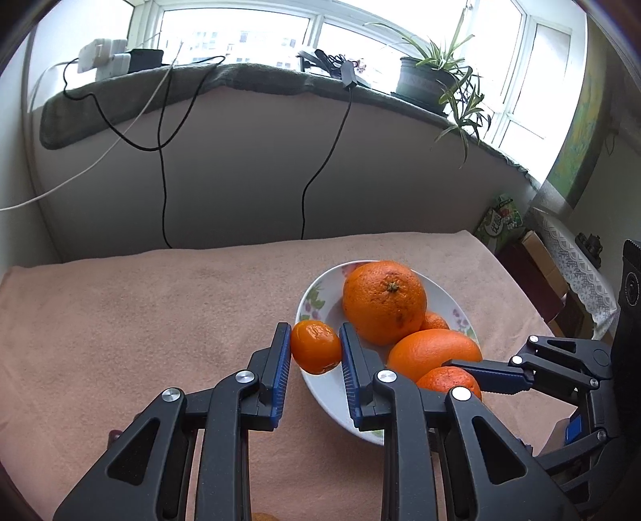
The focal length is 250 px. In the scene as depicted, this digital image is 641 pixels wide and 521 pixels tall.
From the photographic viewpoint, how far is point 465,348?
141 millimetres

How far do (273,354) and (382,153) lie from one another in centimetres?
42.4

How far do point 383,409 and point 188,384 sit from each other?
5.83 inches

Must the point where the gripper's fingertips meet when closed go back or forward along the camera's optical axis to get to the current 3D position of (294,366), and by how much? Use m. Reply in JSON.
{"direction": "forward", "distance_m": 0.054}

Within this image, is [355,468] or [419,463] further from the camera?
[355,468]

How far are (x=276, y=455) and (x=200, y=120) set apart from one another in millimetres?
372

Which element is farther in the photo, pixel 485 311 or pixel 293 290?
pixel 485 311

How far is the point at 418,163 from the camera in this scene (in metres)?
0.46

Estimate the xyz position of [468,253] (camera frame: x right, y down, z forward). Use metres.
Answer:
(0.275, -0.023, 0.379)

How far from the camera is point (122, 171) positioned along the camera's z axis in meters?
0.26

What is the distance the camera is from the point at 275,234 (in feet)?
1.46

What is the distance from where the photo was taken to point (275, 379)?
3.11 inches

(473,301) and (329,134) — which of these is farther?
(329,134)

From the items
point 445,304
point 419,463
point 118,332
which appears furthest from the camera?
point 445,304

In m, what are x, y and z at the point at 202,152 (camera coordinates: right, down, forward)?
(-0.159, -0.161, 0.293)

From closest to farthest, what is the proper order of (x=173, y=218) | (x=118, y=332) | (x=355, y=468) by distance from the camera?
(x=355, y=468) → (x=118, y=332) → (x=173, y=218)

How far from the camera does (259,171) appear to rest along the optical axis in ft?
1.15

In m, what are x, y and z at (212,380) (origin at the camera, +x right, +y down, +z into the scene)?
(-0.077, 0.085, 0.158)

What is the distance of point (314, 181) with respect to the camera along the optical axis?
1.312ft

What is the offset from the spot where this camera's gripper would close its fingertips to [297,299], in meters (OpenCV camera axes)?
(-0.017, -0.003, 0.102)

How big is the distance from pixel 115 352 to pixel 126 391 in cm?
3.6

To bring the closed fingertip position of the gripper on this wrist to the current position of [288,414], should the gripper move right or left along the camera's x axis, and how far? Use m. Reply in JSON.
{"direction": "left", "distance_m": 0.020}

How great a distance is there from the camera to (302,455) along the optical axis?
0.13 meters

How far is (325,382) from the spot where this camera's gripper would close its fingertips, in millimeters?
52

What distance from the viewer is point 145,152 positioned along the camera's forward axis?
0.835 feet

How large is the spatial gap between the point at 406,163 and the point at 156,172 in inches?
17.77

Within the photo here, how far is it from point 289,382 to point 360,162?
0.38 metres
